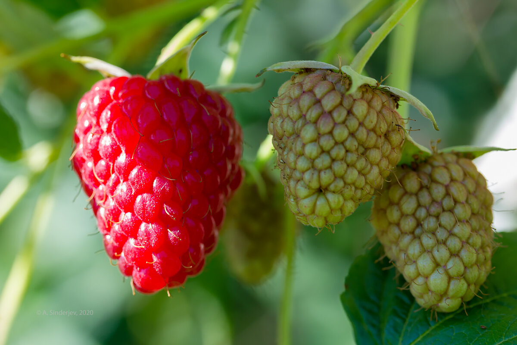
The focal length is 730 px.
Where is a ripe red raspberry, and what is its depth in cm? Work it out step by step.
Pixel: (158, 173)
Opposite edges: (147, 79), (167, 286)
Size in pixels = √((167 − 147)² + (286 − 79)²) = 208 px
Actual size ≈ 2.5 cm
Depth = focal length × actual size ÷ size in pixels = 730 × 2.5 ÷ 208 = 8.8 cm
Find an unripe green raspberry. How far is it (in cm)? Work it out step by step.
Pixel: (437, 229)
Opposite edges: (428, 158), (449, 311)
Size in pixels = √((449 − 428)² + (311 − 158)²) = 154 px
Actual size ≈ 1.8 cm
Depth = focal length × actual size ÷ size in pixels = 730 × 1.8 ÷ 154 = 8.5 cm
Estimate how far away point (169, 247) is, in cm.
8.7
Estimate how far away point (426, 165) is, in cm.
8.7
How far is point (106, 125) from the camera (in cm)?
9.0
